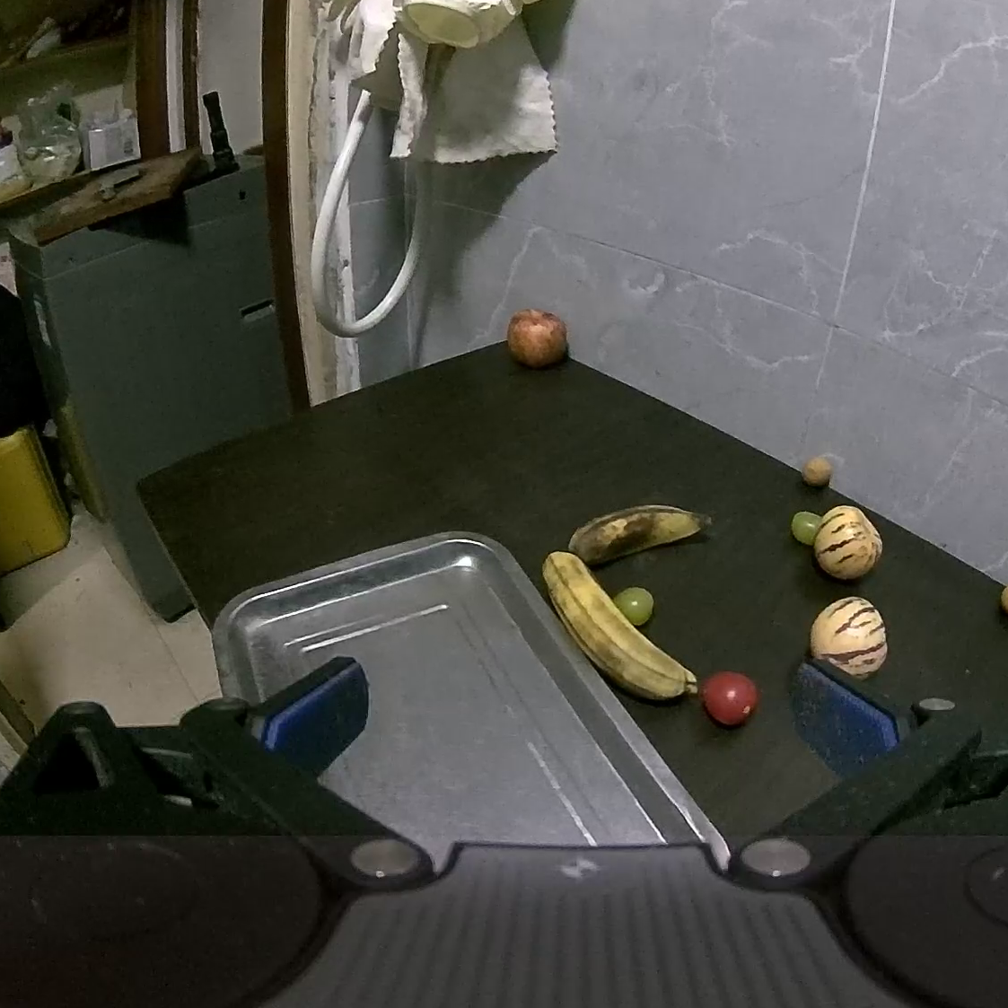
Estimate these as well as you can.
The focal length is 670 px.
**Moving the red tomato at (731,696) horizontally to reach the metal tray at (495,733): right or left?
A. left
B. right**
A

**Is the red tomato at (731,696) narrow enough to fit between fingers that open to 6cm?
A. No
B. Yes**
B

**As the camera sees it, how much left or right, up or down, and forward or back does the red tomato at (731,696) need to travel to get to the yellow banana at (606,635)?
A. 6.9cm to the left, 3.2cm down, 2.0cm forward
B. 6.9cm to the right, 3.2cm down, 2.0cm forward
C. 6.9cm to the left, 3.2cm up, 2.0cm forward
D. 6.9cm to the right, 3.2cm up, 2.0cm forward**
C

